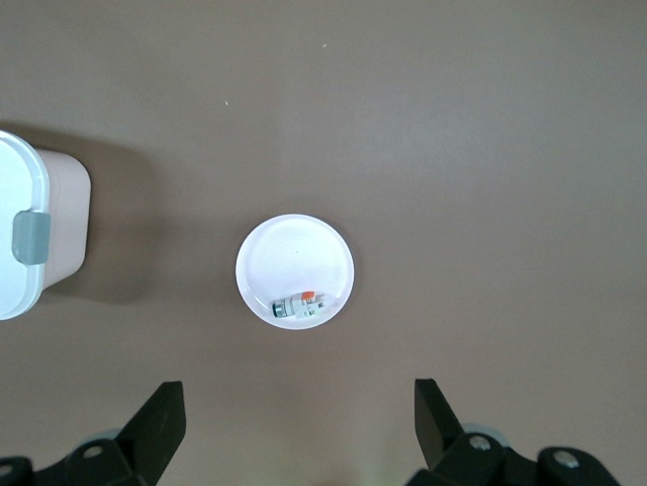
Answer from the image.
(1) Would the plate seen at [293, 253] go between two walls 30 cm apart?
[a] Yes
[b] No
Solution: a
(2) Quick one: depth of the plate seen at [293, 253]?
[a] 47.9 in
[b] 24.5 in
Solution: b
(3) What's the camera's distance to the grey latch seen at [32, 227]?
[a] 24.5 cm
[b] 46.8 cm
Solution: b
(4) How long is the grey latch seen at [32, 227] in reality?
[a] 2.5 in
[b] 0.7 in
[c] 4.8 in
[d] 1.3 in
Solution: a
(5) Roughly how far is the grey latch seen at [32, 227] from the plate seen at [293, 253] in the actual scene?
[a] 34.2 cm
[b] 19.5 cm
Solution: a
